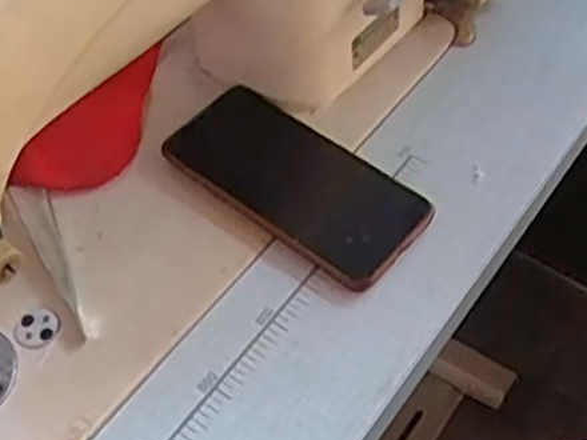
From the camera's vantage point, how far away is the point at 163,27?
41.1 cm

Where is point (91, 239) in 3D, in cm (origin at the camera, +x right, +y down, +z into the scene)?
(-12.0, 1.1, 50.8)

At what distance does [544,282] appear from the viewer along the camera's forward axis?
4.039ft

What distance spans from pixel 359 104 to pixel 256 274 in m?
0.142

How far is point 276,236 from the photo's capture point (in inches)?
19.60

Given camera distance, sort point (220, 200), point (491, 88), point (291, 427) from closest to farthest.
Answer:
1. point (291, 427)
2. point (220, 200)
3. point (491, 88)

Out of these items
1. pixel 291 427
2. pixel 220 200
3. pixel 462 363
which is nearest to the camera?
pixel 291 427

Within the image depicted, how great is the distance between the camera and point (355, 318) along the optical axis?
1.548ft

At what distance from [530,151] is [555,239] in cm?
74.1

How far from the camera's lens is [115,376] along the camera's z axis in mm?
456

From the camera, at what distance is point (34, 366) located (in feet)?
1.511

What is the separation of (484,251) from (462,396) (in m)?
0.697

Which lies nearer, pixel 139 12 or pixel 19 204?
pixel 139 12

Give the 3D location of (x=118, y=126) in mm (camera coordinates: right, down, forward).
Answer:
(-116, -62, 560)

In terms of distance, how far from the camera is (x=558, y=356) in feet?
3.937

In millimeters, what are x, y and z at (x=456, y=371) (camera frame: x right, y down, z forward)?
(214, 198, 1127)

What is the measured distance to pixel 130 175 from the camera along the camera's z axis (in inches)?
21.03

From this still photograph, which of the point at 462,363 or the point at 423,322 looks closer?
the point at 423,322

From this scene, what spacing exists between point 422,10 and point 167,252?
26.1 cm

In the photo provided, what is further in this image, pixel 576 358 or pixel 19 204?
pixel 576 358

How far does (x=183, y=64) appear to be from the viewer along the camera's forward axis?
0.595 m

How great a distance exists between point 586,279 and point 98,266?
3.130 ft

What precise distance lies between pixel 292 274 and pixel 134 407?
0.115 meters
